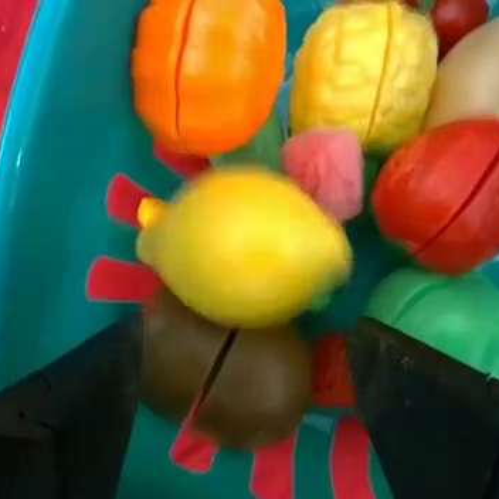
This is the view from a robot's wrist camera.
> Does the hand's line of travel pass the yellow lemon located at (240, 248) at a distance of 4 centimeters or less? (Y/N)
Y
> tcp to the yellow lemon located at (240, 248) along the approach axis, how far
Looks like 1.9 centimeters.
